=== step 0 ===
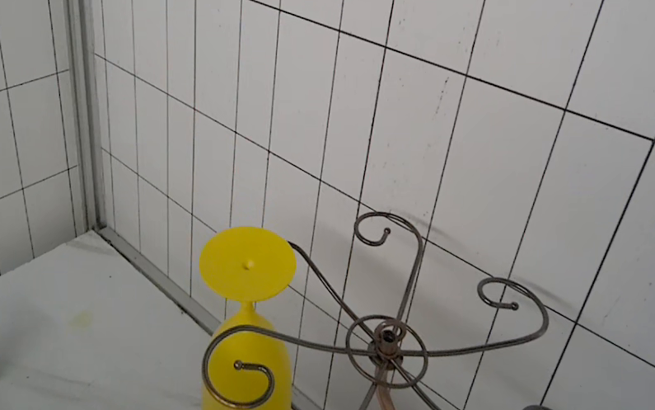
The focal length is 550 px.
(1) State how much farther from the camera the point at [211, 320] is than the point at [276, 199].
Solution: 18 centimetres more distance.
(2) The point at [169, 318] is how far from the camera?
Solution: 82 centimetres from the camera.
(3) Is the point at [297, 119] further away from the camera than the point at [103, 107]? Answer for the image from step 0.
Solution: No.
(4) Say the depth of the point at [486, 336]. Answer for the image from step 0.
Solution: The point at [486, 336] sits about 56 centimetres away.
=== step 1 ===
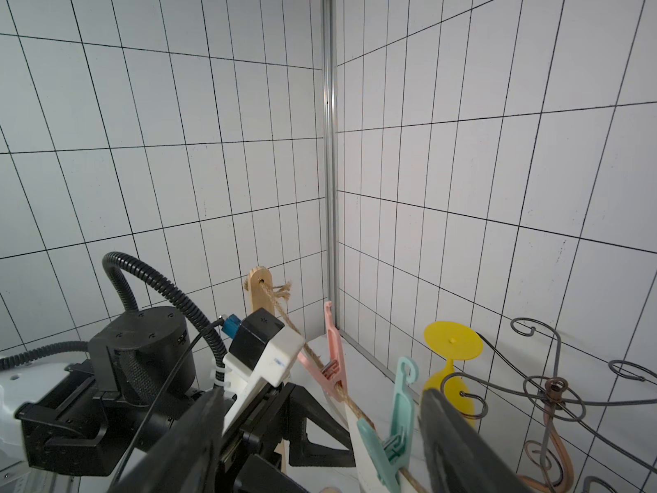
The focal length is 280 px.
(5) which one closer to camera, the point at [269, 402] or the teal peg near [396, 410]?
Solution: The teal peg near [396, 410] is the nearer one.
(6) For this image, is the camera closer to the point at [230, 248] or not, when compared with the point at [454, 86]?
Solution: No.
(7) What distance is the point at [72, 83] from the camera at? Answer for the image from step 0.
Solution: Estimated at 84 centimetres.
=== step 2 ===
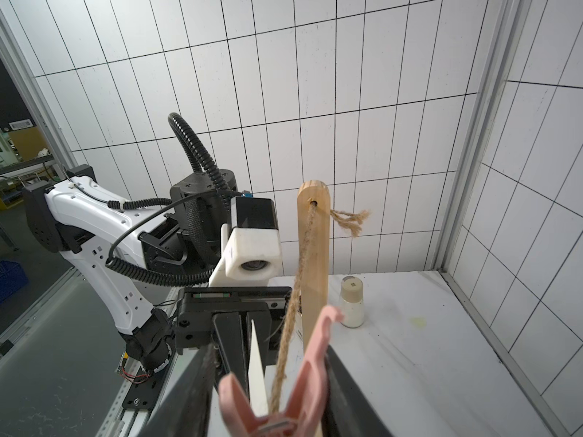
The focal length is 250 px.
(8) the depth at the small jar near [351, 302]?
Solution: Depth: 59 centimetres.
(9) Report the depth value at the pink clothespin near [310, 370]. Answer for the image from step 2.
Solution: The depth is 8 centimetres.
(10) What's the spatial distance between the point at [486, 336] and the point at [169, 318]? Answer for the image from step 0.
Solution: That's roughly 47 centimetres.
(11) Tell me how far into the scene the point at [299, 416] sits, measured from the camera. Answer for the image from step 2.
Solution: It's 8 centimetres away.
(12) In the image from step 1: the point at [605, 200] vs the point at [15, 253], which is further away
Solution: The point at [15, 253] is the farther one.
